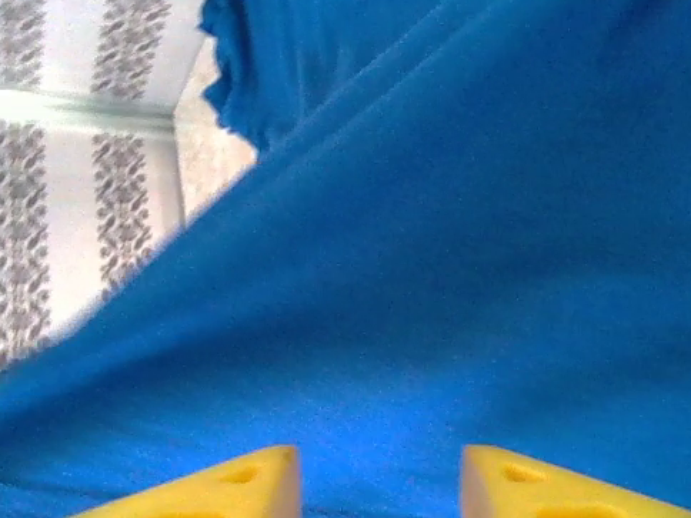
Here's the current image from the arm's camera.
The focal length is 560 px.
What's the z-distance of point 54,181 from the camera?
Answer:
31.6 inches.
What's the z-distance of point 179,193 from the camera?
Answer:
34.8 inches.
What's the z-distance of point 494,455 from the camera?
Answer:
3.3 inches.
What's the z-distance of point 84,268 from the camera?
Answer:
30.9 inches.
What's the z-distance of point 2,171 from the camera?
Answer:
30.6 inches.
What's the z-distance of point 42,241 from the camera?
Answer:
30.3 inches.
